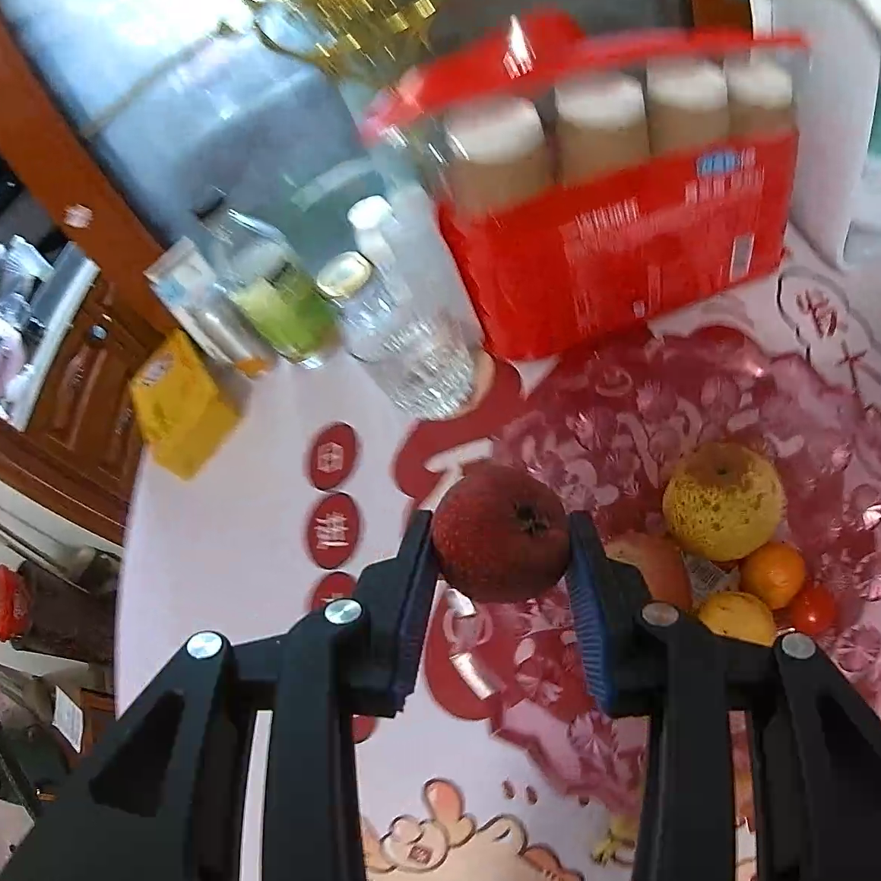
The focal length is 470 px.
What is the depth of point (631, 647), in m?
0.073
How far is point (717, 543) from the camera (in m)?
0.226
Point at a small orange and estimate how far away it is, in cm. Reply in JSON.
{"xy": [772, 570], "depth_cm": 21.7}
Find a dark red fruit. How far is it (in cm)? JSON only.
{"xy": [498, 525], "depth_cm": 10.1}
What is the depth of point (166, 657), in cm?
31.6
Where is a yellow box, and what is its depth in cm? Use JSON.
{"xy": [185, 416], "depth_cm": 40.2}
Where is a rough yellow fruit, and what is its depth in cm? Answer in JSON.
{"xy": [722, 505], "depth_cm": 22.3}
